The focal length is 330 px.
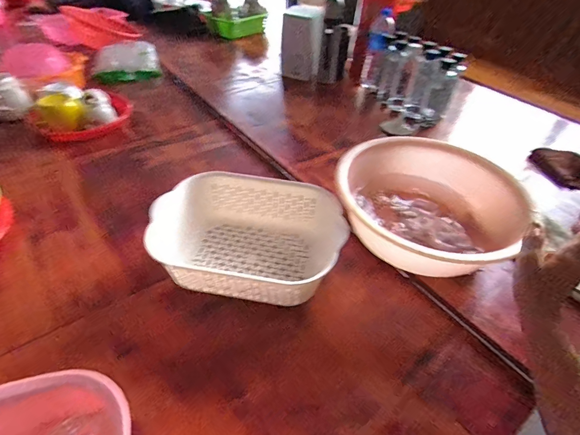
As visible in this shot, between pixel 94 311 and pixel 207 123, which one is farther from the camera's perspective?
pixel 207 123

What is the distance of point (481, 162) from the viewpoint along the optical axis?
62.4cm

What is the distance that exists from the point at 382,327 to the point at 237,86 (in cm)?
90.4

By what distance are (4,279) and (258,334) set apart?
1.428 ft

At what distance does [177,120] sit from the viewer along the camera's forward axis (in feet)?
3.123

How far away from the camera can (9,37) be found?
149.0 cm

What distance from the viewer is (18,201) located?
2.155ft

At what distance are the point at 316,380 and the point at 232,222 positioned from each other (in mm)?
325

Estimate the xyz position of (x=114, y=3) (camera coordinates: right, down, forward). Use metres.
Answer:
(-0.890, -1.082, 1.652)

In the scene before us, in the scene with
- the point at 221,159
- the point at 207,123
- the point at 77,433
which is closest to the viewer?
the point at 77,433

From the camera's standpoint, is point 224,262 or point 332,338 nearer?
point 332,338

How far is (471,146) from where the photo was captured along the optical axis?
1.780 m

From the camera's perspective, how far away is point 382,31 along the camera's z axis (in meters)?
0.998

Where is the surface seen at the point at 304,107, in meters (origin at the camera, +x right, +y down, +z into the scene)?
(0.047, -0.365, 1.079)

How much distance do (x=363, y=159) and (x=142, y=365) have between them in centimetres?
52.2

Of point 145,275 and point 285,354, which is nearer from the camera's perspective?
point 285,354

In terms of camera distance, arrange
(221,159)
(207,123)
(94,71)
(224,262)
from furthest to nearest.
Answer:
(94,71) > (207,123) > (221,159) > (224,262)

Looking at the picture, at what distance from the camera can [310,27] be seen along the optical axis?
1038 millimetres

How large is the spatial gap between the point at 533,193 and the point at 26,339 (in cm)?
104.4

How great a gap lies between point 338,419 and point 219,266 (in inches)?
11.69

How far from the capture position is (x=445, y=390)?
1.453ft

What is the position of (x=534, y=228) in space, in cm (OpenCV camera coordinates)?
(29.8, 1.4, 39.8)

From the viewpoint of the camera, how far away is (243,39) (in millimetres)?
1395
